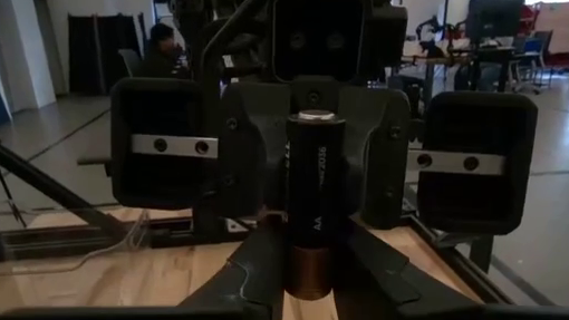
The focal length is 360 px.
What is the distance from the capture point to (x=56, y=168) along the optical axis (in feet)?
10.632

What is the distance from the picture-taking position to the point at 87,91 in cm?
568.1

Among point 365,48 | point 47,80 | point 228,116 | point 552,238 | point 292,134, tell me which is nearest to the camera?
point 292,134

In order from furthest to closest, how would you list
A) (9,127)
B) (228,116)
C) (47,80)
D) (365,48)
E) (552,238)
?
(47,80) → (9,127) → (552,238) → (365,48) → (228,116)

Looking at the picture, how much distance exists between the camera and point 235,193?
153 mm

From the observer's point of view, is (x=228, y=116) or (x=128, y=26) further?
(x=128, y=26)

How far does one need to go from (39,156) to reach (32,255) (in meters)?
3.647

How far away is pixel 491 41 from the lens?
4.014m

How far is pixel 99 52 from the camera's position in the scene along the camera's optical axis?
549.7 cm

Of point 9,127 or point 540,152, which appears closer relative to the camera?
point 540,152

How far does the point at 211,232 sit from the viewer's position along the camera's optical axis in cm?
61.5

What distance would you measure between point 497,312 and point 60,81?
670.6 centimetres

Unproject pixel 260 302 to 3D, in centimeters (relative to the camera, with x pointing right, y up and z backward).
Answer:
(-0.4, -2.4, -6.0)

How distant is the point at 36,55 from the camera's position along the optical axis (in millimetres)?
5204

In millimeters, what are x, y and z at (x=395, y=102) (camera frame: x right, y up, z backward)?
(45, 24, -152)

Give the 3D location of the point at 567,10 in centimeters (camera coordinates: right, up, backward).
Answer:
(329.8, 174.4, -440.1)

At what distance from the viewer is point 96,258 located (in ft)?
1.880

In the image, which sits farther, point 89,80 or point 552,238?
point 89,80

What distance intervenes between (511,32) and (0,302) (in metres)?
4.715

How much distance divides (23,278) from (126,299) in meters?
0.181

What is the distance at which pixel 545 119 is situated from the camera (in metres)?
4.741

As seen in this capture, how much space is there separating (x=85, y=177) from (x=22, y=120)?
9.029ft

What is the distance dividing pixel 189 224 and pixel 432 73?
4484 millimetres
